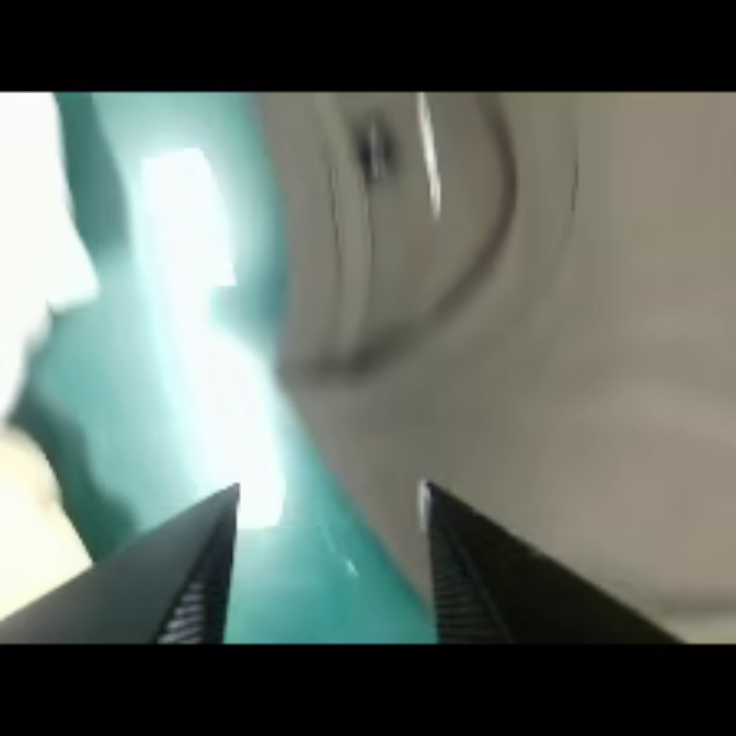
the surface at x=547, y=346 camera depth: 29.0cm.
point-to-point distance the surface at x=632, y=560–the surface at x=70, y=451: 22.1cm.
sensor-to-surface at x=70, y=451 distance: 29.2cm.
